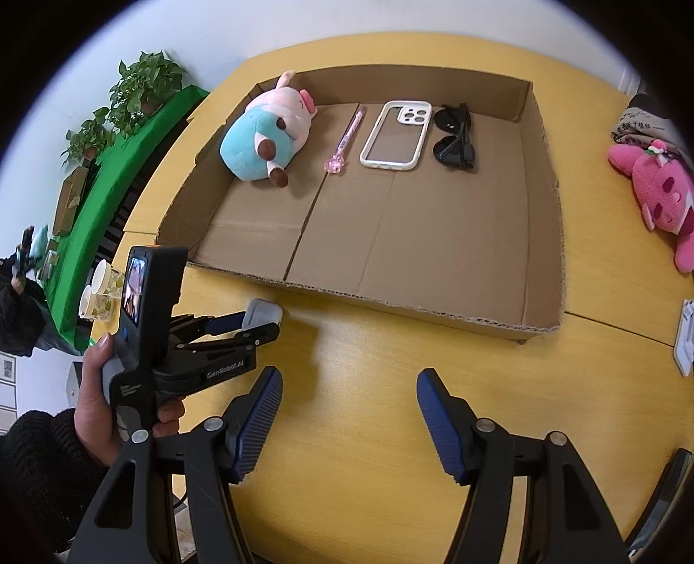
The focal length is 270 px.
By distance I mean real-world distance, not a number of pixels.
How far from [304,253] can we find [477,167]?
0.23 meters

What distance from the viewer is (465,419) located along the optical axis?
0.08 m

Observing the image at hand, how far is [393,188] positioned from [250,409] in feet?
0.88

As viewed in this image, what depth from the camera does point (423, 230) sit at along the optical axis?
0.842ft

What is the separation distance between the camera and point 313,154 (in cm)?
32.3

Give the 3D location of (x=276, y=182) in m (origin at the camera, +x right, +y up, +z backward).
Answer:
(-0.084, 0.134, -0.279)

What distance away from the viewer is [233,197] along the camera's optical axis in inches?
13.30

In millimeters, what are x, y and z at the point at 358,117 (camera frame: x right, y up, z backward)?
(12, 261, -322)

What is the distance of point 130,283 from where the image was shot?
14.4cm

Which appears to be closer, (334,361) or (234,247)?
(334,361)

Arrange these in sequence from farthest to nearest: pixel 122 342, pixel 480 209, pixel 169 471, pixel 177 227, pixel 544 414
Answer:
pixel 177 227 > pixel 480 209 > pixel 544 414 > pixel 122 342 > pixel 169 471

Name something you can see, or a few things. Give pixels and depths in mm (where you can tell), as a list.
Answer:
- pink plush (659,191)
- cardboard tray (544,208): 187 mm

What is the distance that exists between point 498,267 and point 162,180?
65.1 centimetres

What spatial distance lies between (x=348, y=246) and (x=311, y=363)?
0.12 meters

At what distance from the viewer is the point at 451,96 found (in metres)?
0.28

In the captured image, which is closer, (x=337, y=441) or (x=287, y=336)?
(x=337, y=441)

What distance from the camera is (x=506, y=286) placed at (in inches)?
8.66

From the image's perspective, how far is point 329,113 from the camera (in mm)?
345
